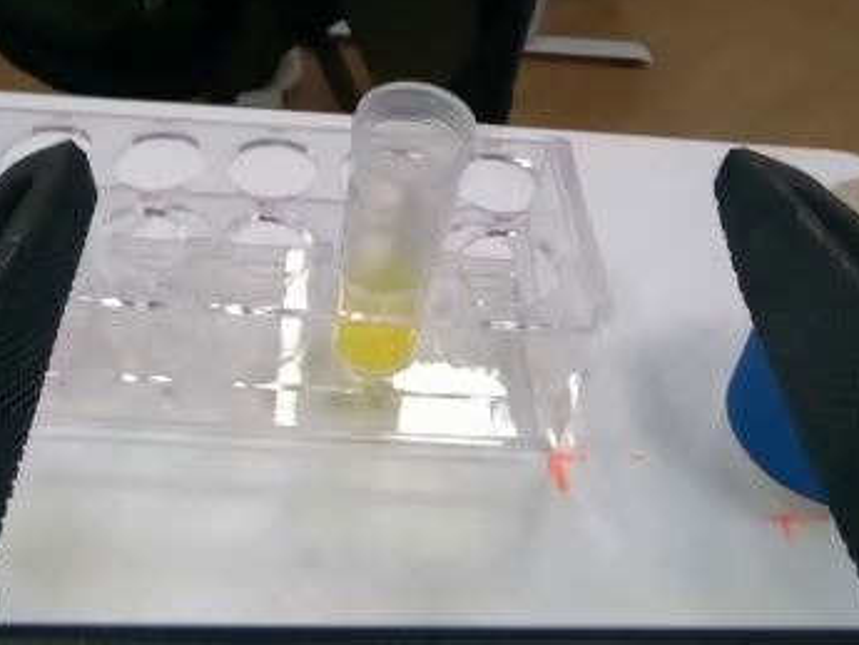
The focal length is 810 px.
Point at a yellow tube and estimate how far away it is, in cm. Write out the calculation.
Pixel: (402, 237)
Edges: (345, 224), (445, 233)
Size in pixels = √((445 - 345)² + (233 - 224)²) = 100 px
True size ≈ 2.6 cm
Distance from the camera = focal length × true size / size in pixels = 810 × 2.6 / 100 = 21.1 cm
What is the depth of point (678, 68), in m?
1.733
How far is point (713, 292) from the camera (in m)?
0.325
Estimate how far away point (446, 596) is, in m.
0.237
